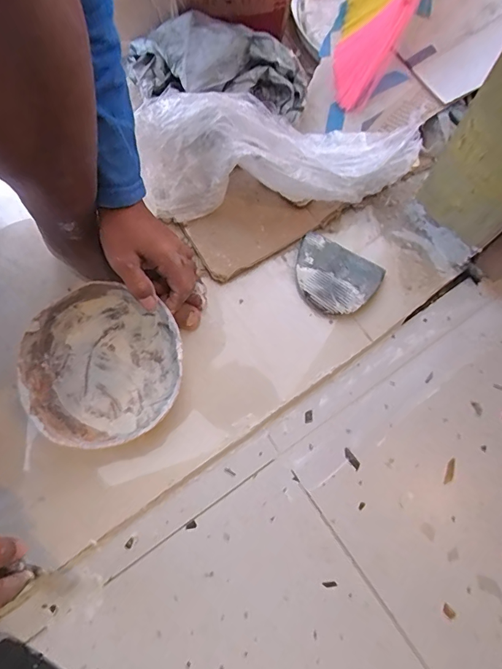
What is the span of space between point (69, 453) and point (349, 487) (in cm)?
32.8

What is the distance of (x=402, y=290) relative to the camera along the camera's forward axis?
0.507 meters

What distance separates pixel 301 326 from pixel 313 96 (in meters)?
0.312

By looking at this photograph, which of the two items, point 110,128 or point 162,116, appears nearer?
point 110,128

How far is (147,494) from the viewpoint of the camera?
1.513 ft

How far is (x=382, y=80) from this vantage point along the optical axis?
20.54 inches

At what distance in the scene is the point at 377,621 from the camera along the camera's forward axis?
433mm

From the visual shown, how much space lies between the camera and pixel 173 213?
53.1 cm

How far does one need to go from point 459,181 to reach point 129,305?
379mm

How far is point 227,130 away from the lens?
459mm

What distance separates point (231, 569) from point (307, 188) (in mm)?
435

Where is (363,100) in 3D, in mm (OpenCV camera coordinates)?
(142, -295, 519)

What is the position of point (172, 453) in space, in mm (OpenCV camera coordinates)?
(-90, 136, 469)

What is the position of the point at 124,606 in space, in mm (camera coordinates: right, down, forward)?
(-137, 295, 445)

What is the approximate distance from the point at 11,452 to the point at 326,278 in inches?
16.88

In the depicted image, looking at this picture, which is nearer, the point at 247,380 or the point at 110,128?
the point at 110,128

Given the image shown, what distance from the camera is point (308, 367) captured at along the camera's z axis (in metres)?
0.486

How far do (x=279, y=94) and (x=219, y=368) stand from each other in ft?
1.189

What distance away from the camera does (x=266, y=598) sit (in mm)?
444

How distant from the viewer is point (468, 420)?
475 mm
